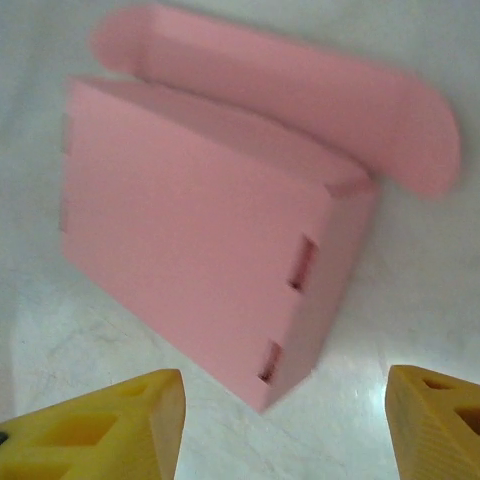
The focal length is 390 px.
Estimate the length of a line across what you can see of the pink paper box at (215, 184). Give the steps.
True size ~ 15.3 cm
Edge pixels: (125, 304), (317, 50)
Size in pixels = sqrt((317 - 125)**2 + (304 - 50)**2) = 318 px
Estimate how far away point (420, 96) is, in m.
0.15
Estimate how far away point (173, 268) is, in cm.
17.5
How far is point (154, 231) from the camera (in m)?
0.18
